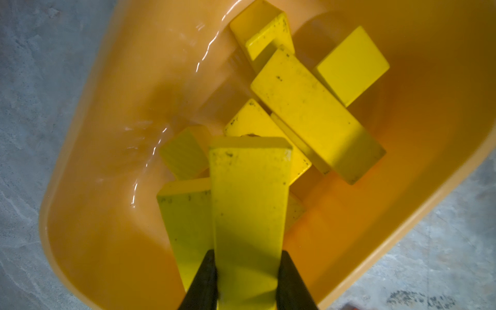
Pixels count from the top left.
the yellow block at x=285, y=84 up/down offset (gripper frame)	0.077 m up.
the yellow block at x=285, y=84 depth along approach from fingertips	0.053 m.
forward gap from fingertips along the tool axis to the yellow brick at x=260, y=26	0.070 m.
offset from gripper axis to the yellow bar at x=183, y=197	0.032 m to the left, 0.029 m up.
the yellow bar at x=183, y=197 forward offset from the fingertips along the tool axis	0.010 m.
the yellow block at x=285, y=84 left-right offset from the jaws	0.025 m to the right.
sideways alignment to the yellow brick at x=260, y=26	0.010 m to the right.
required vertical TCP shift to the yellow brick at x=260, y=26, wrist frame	0.107 m up.
